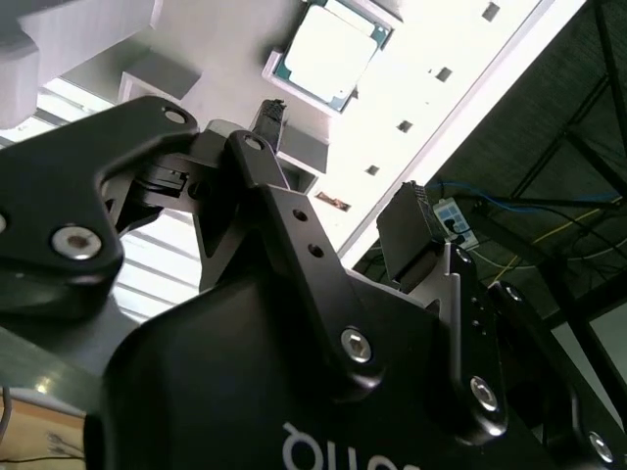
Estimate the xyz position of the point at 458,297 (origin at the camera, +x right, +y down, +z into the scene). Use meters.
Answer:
(0.038, 0.016, 0.100)

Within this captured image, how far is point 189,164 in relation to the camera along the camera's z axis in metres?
0.101

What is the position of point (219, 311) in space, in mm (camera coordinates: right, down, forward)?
(-17, 14, 71)

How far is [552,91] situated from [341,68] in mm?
1047

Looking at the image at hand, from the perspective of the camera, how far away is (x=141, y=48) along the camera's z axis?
0.237 m

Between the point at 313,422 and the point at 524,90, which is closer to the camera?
the point at 313,422

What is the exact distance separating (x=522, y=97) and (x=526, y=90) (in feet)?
0.062

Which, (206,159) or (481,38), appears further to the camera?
(481,38)

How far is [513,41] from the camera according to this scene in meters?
0.225

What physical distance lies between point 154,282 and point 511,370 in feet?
1.151

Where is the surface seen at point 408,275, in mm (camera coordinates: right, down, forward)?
(34, 15, 136)

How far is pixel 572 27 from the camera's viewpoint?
3.020ft

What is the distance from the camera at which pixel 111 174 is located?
78 millimetres

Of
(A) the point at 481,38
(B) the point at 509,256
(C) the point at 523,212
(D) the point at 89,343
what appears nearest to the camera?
(D) the point at 89,343

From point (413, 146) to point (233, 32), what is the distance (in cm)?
13.9

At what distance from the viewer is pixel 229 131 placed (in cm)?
12.4

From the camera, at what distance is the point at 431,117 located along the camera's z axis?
260 millimetres

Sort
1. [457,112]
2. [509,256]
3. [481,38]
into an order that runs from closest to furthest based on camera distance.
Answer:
[481,38] < [457,112] < [509,256]

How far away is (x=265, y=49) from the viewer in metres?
0.232

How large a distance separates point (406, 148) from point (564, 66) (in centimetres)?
97.7

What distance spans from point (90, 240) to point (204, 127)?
220 mm

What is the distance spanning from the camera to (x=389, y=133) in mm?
269

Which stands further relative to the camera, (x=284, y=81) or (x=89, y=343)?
(x=284, y=81)
